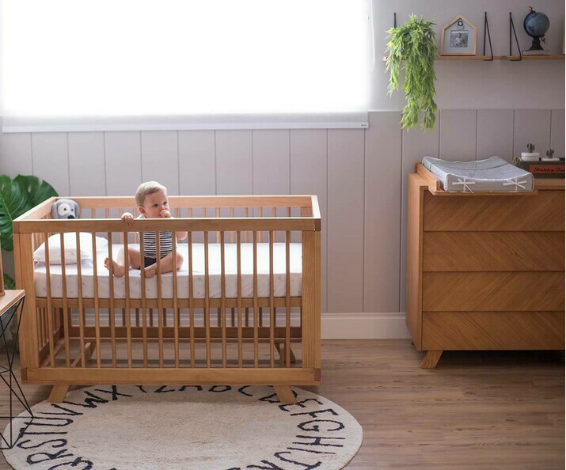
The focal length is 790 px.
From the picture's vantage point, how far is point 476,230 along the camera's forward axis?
3.08 metres

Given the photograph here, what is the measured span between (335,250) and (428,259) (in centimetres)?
60

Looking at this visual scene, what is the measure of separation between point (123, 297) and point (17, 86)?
1.26m

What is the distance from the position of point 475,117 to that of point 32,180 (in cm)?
196

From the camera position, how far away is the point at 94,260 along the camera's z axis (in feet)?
8.97

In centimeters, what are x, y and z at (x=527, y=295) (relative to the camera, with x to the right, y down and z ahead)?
(97, 24, 312)

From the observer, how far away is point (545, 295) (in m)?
3.12

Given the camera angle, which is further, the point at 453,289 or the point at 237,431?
the point at 453,289

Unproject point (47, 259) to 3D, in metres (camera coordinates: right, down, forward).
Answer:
(-0.82, 0.08, 2.74)

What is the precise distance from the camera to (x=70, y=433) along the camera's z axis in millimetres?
2602

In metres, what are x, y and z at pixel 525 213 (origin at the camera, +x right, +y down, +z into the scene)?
(0.94, -0.08, 3.06)

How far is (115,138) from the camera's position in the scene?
3514 millimetres

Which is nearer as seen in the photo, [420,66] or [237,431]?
[237,431]

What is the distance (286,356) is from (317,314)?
8.2 inches

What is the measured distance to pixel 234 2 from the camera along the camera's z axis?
11.3 ft

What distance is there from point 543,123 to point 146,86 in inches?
69.6

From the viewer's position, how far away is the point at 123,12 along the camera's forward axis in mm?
3441

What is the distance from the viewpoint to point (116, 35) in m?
3.46

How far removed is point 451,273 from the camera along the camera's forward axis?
10.3ft

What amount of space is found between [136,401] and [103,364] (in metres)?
0.49
